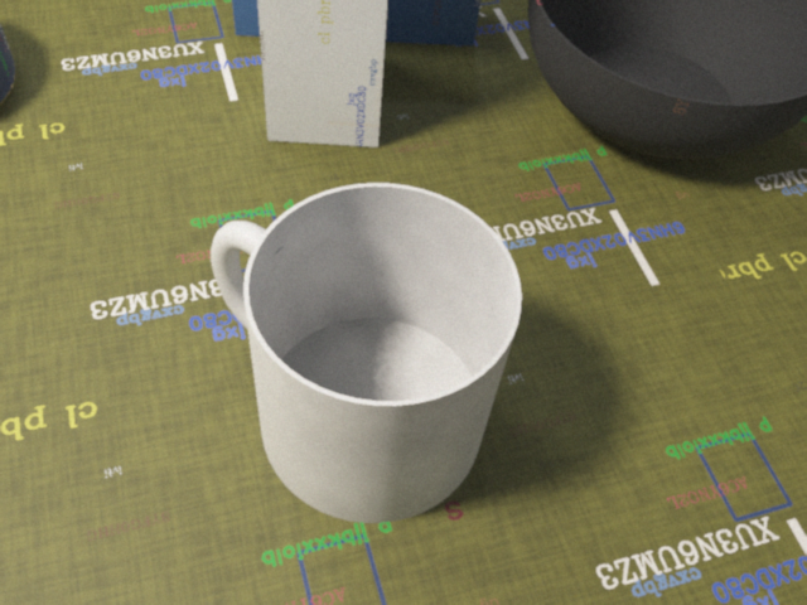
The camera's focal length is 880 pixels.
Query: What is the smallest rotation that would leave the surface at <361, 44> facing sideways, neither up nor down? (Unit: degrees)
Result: 0
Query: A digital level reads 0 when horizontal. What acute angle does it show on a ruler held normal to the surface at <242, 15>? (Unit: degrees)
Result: 0
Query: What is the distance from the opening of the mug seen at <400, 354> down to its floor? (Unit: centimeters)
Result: 7.6
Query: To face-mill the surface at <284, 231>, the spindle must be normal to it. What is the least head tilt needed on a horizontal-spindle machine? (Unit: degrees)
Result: 0
